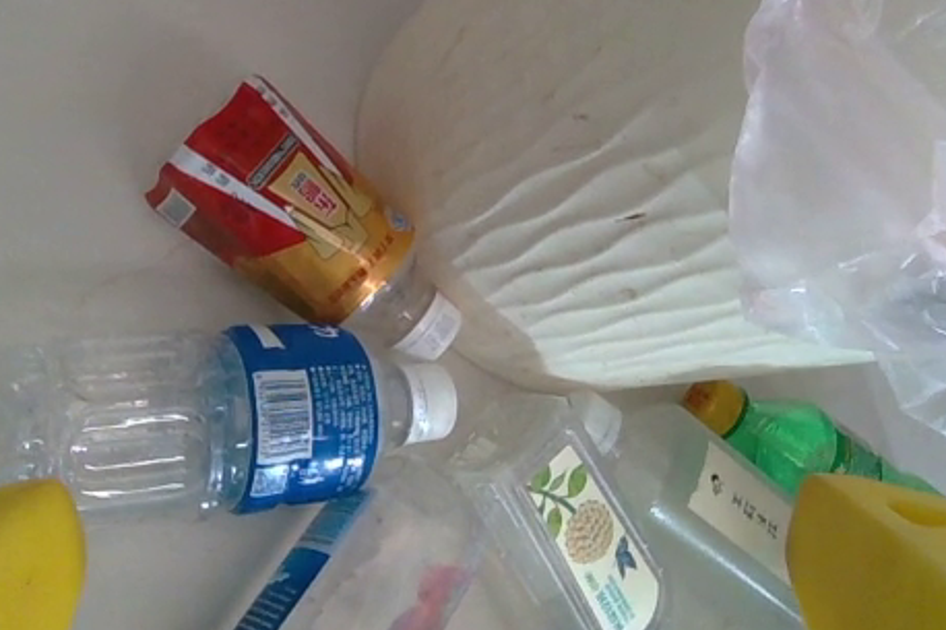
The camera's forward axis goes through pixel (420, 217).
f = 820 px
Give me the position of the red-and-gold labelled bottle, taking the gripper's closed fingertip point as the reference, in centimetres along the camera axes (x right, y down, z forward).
(-5.0, -3.8, 20.2)
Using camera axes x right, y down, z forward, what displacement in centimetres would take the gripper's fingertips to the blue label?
(-3.9, 3.1, 17.3)
